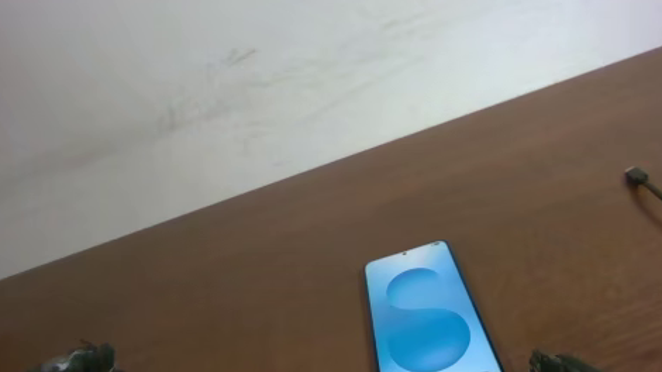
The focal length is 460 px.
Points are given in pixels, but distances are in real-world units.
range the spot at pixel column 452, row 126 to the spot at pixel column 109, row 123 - 44.5 centimeters
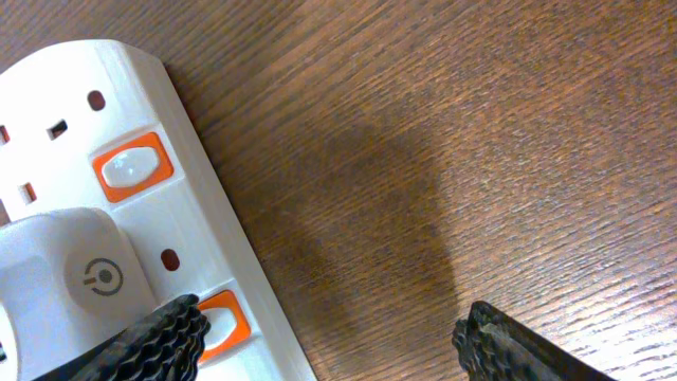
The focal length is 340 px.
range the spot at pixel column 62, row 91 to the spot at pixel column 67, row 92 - 0.2 centimeters
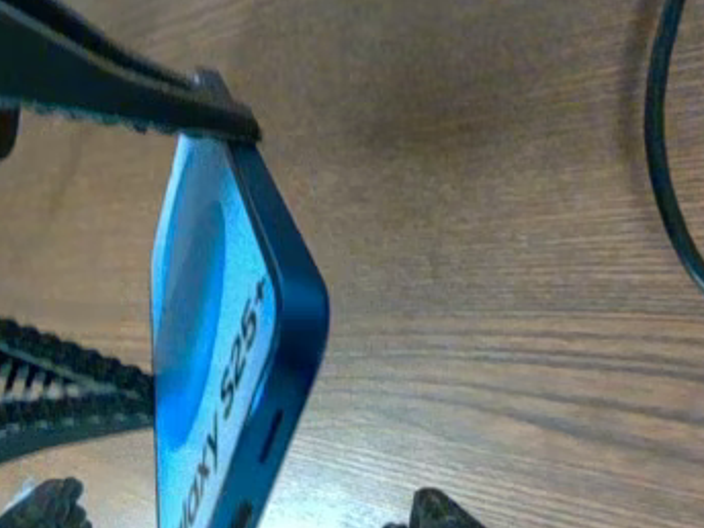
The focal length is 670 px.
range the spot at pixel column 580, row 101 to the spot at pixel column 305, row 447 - 16.3 centimeters
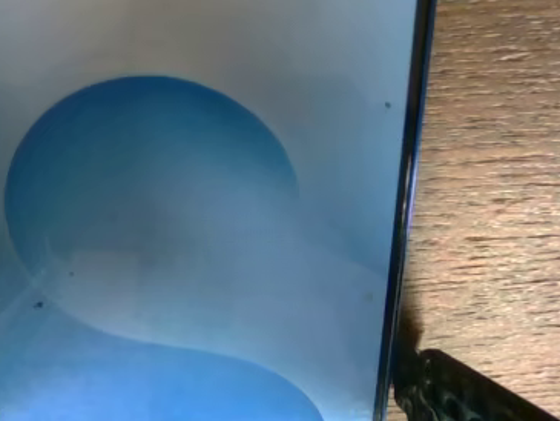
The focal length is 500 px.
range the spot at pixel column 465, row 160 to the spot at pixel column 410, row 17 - 2.7 centimeters
